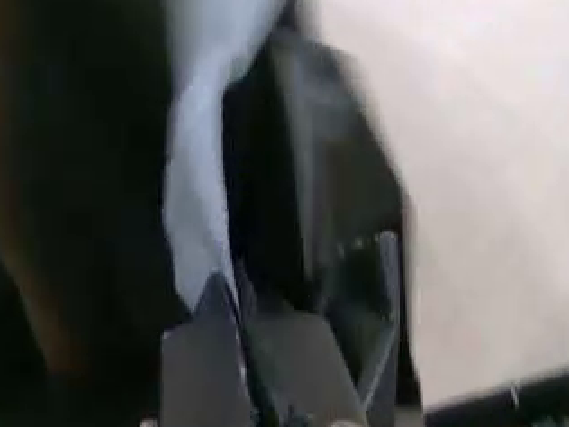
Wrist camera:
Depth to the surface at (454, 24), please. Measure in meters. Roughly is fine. about 0.47 meters
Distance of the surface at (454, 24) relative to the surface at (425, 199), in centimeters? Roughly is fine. about 12 centimeters
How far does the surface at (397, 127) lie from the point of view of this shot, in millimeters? about 507 millimeters
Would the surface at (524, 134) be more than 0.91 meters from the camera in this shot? no
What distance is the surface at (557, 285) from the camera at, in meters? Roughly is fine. about 0.58 meters
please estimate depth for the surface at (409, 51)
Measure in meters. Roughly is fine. about 0.48 meters
